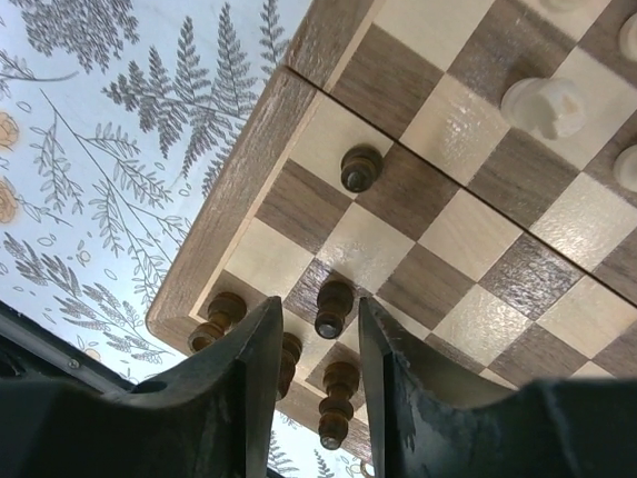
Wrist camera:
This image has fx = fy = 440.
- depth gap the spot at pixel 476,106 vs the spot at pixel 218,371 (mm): 72
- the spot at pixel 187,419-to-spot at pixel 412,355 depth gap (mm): 35
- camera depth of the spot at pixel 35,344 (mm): 273
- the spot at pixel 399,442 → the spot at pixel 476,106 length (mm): 120
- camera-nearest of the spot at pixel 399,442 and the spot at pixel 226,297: spot at pixel 399,442
